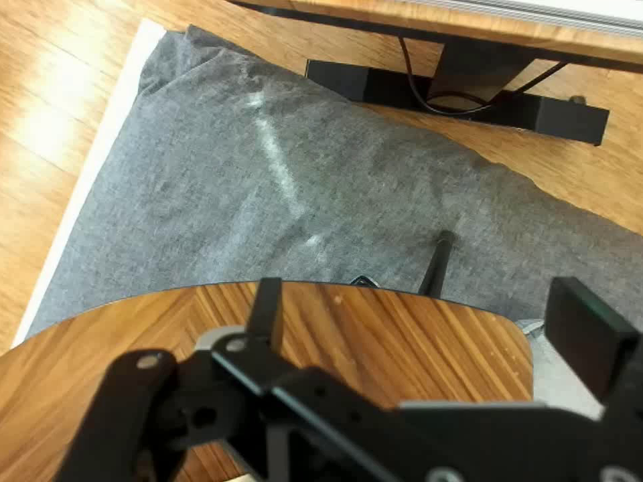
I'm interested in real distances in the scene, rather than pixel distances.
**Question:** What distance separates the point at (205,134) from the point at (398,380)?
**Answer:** ~23.3in

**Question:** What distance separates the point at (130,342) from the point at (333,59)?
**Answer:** ~38.4in

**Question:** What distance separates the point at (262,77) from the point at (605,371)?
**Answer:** ~29.5in

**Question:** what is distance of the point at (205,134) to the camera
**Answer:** ~29.5in

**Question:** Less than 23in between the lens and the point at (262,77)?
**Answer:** Nope

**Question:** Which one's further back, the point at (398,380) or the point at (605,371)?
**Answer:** The point at (398,380)

